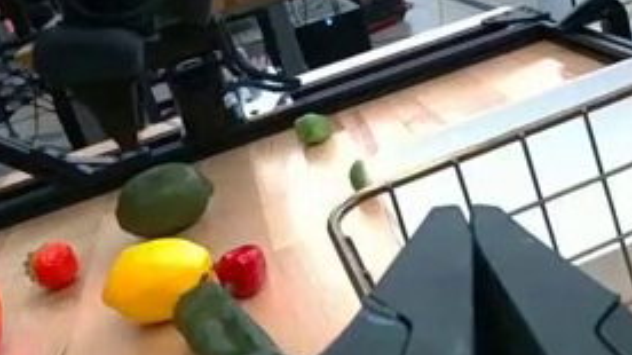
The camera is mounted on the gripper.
**Question:** Point (72, 186) or point (514, 269), which one's closer? Tell me briefly.
**Answer:** The closer one is point (514, 269).

**Question:** Taking depth into account, what's the distance between point (72, 186) and point (514, 269)? Tell me briefly.
**Answer:** About 73.9 centimeters apart.

**Question:** From the camera's point of view, is point (177, 81) more than 150 centimeters away? Return a boolean.
**Answer:** false

**Question:** does point (127, 292) exceed 20 centimeters in distance from the camera
Return a boolean.
**Answer:** true

**Question:** Is the camera more than 4.2 centimeters away from point (525, 333)? Return a boolean.
**Answer:** true

**Question:** How long would a straight line from point (127, 292) to point (525, 333) be? Tell me briefly.
**Answer:** Around 42.9 centimeters, point to point.

**Question:** i need the depth for point (319, 234)
Tell me briefly.
**Answer:** I'd say 53.9 centimeters.

